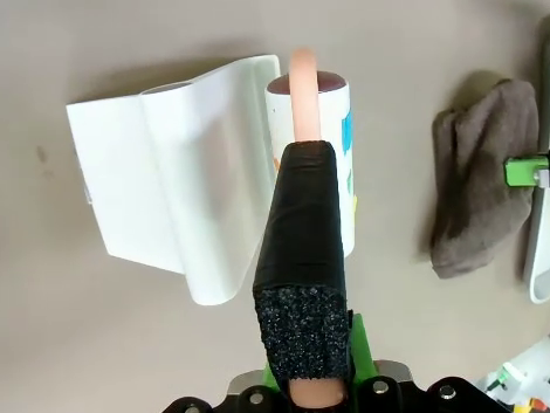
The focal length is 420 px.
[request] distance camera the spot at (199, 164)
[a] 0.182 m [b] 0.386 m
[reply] a
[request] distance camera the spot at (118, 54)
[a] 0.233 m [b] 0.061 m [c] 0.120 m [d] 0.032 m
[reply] a
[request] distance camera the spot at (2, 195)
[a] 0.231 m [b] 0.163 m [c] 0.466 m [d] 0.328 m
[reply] a
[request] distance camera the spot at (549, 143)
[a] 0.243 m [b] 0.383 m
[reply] b
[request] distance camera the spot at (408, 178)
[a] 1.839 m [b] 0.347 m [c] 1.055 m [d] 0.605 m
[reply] b
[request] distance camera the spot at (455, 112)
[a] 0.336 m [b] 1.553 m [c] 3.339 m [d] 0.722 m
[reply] a
